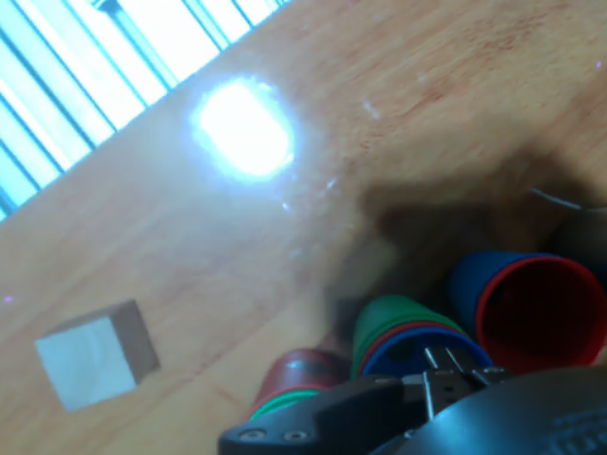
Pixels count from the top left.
- Using depth, how far is pixel (22, 360) from pixel (86, 359)?
Options: 5.4 cm | 12.3 cm | 8.2 cm
- 8.2 cm
- What's the distance to pixel (39, 138) from the camera position?
Options: 12.5 cm | 27.3 cm | 18.5 cm | 40.4 cm
- 40.4 cm
- camera to pixel (181, 393) distance pls
Options: 41.9 cm | 19.9 cm
- 41.9 cm
- Distance from camera to pixel (22, 360): does it exceed 20 cm?
Options: No | Yes
- Yes
- What's the distance between pixel (39, 138) and pixel (181, 393)?
Options: 43.3 cm | 20.1 cm
- 20.1 cm
- Say the depth of pixel (163, 148).
Options: 63.8 cm | 40.2 cm | 25.3 cm
- 40.2 cm
- Between pixel (163, 148) and pixel (424, 277), what's the distance?
Options: 20.5 cm | 11.9 cm | 4.0 cm | 6.9 cm
- 20.5 cm
